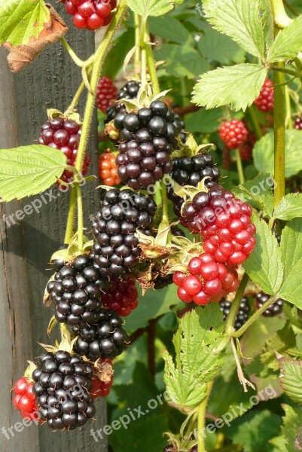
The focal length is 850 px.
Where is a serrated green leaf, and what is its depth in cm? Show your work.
Position in the image: (194, 355)
Edge pixels: (180, 406), (209, 304)
Size in the image = sqrt((209 - 180)**2 + (406 - 304)**2) = 106 px
True size ~ 3.7 cm
Depth = focal length * true size / size in the image = 850 * 3.7 / 106 = 29.7 cm
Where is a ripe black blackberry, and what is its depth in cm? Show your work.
Position in the image: (120, 230)
Edge pixels: (107, 276), (132, 191)
Size in the image = sqrt((132 - 107)**2 + (276 - 191)**2) = 89 px
True size ~ 2.8 cm
Depth = focal length * true size / size in the image = 850 * 2.8 / 89 = 26.7 cm
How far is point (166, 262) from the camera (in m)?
0.27
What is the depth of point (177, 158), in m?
0.28
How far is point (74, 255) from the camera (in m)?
0.28
